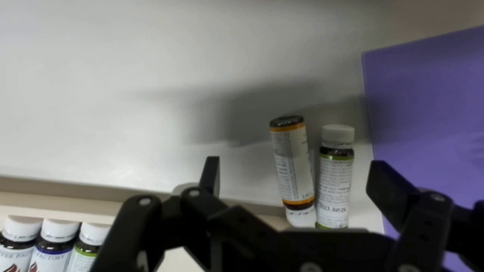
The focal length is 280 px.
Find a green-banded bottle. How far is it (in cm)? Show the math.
Location: (335, 184)
Opposite edges: (319, 176), (352, 178)
Apparent size = √((352 - 319)² + (178 - 176)²) = 33 px
Actual size ≈ 2.2 cm
Depth = focal length · actual size / apparent size = 280 · 2.2 / 33 = 18.7 cm
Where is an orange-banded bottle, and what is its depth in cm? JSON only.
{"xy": [291, 163], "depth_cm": 18.7}
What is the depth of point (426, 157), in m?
0.219
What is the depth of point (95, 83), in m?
0.190
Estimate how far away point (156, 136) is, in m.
0.200
